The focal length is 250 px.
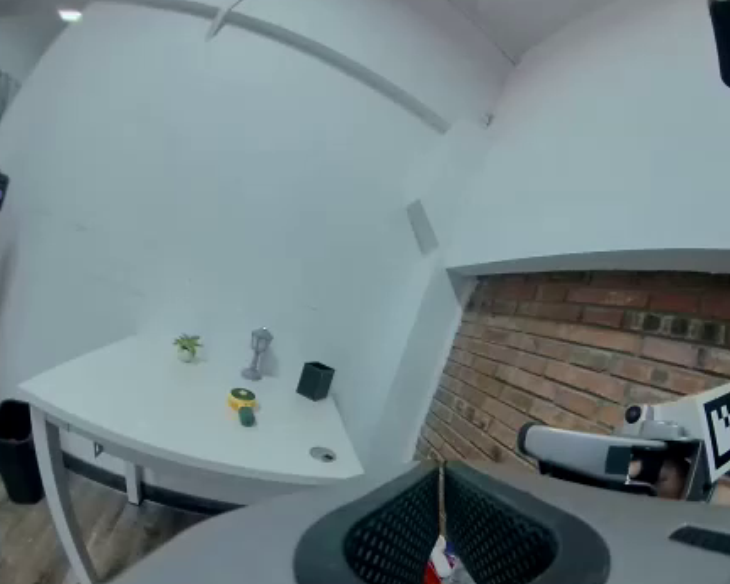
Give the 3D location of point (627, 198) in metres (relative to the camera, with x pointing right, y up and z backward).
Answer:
(0.556, 0.246, -0.373)

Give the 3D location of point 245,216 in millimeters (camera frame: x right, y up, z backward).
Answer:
(-458, 290, -989)

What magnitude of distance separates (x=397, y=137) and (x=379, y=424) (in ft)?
4.224

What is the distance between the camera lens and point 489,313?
2.892ft

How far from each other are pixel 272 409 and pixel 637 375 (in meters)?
0.959

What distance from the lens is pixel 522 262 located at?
0.649 metres

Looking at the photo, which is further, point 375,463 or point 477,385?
point 375,463

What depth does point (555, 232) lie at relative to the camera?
21.62 inches

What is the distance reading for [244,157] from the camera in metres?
0.981

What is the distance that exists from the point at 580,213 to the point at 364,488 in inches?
28.61

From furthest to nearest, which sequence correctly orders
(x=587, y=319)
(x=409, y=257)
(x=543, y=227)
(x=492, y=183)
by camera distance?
(x=409, y=257) > (x=492, y=183) > (x=543, y=227) > (x=587, y=319)

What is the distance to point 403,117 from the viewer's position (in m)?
1.155

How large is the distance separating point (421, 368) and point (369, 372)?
0.788 feet

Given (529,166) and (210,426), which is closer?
(210,426)

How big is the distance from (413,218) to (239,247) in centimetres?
71.2

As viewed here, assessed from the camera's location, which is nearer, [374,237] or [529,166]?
[529,166]

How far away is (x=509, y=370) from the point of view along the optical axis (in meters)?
0.678

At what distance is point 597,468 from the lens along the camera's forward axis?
0.304ft

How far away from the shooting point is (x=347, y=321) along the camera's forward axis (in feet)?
3.560

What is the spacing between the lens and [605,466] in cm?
9.0

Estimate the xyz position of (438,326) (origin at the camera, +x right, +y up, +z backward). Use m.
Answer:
(0.303, -0.142, -1.026)

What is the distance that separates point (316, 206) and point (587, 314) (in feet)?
3.364

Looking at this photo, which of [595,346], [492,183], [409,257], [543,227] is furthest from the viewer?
[409,257]
